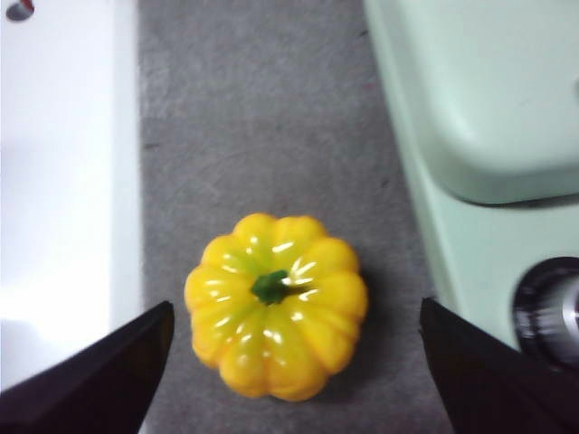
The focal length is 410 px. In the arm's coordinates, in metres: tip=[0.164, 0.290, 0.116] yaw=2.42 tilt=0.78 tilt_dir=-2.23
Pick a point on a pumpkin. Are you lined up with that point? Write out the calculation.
Pumpkin: at (276, 303)
Where the gripper would land, going straight down: (304, 330)
Offset right in the picture ≈ -0.012 m
Offset up in the picture ≈ 0.011 m
Picture right, in the arm's axes = (cos(yaw), sin(yaw)) = (cos(2.42), sin(2.42)) = (-0.751, 0.661)
Picture up, in the arm's axes = (-sin(yaw), cos(yaw)) = (-0.661, -0.751)
Move = offset right × picture right + offset up × picture up = -0.012 × (-0.751, 0.661) + 0.011 × (-0.661, -0.751) = (0.002, -0.016) m
Goal = tip + move = (0.164, 0.290) + (0.002, -0.016) = (0.166, 0.274) m
Length of the move = √(0.002² + (-0.016)²) = 0.016 m
Lined up (within 0.02 m)? 0.016 < 0.02, so yes
